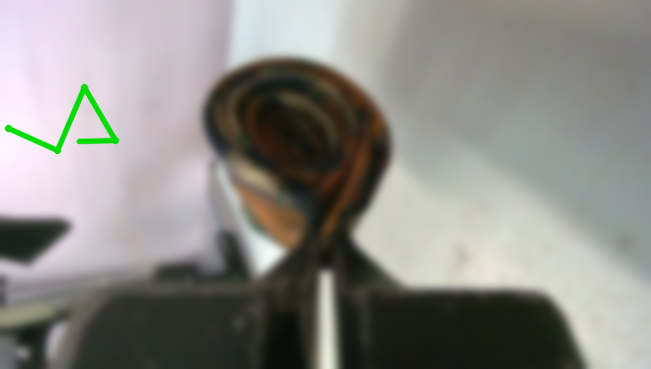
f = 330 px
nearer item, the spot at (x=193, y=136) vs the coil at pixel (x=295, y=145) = the coil at pixel (x=295, y=145)
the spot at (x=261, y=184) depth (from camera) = 132 millimetres
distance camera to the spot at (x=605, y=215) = 120 millimetres
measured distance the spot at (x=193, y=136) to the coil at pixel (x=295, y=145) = 602 millimetres
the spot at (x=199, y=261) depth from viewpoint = 866 millimetres
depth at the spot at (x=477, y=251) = 167 millimetres
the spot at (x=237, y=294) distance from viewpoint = 34 millimetres
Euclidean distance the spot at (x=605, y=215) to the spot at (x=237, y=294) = 141 millimetres
